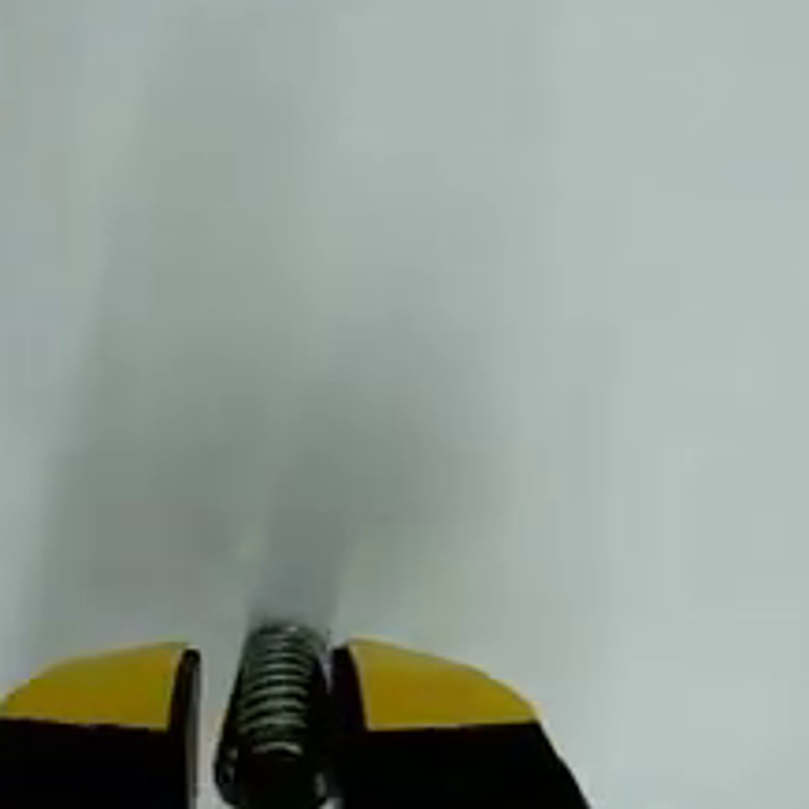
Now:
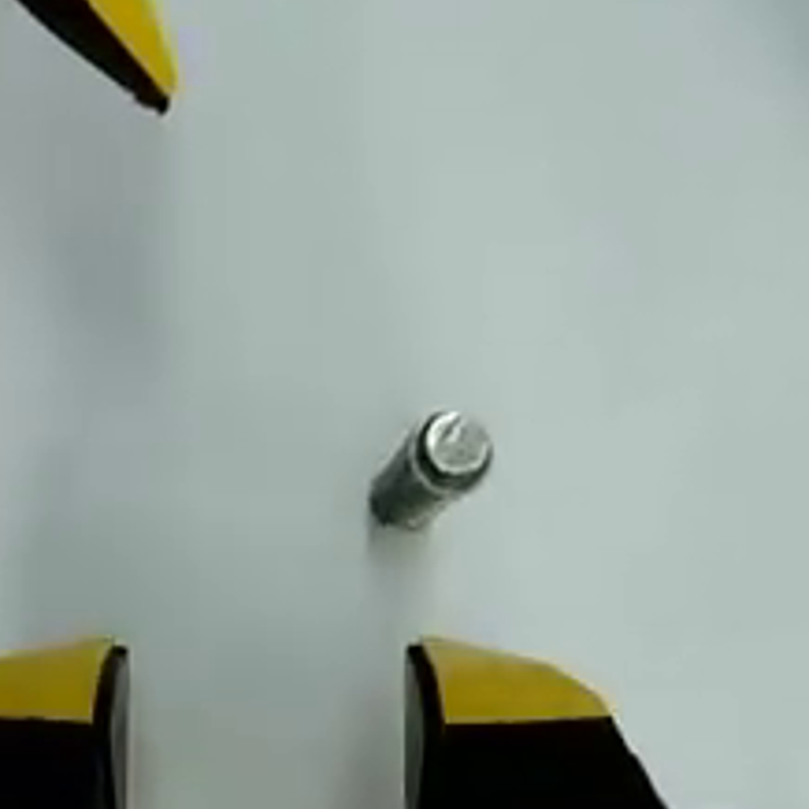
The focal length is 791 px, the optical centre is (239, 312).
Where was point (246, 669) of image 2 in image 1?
hidden
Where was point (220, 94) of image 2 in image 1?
[180, 20]
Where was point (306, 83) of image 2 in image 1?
[302, 19]
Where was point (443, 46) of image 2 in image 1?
out of view
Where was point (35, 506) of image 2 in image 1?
out of view
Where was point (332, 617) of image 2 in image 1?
hidden
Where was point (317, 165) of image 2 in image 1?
[286, 149]
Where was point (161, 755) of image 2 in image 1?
out of view
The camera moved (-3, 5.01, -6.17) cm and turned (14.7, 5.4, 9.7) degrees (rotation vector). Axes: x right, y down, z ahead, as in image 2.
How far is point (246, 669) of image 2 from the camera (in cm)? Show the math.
Same point in image 1: hidden, so can't triangulate
Depth by eye ~ 16.6 cm
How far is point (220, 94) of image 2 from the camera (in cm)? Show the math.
Same point in image 1: (180, 20)
Lens distortion: too large to triangulate
Depth by eye ~ 23.4 cm
